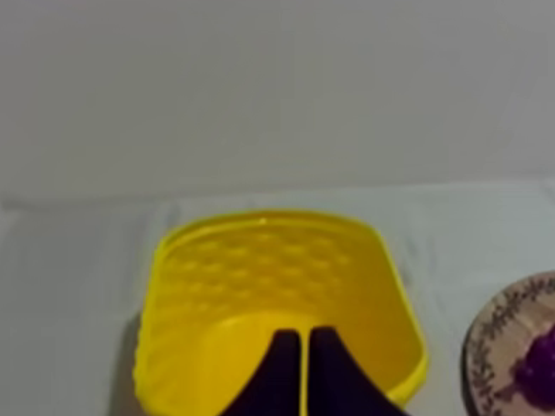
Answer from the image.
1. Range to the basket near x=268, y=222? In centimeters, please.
49.1 centimeters
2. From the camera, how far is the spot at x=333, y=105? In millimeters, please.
698 millimeters
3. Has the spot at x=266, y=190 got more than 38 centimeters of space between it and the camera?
Yep
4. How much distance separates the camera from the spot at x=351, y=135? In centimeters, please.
71.9 centimeters
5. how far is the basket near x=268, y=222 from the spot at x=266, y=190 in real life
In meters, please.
0.258 meters
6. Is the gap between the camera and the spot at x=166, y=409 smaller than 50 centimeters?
Yep
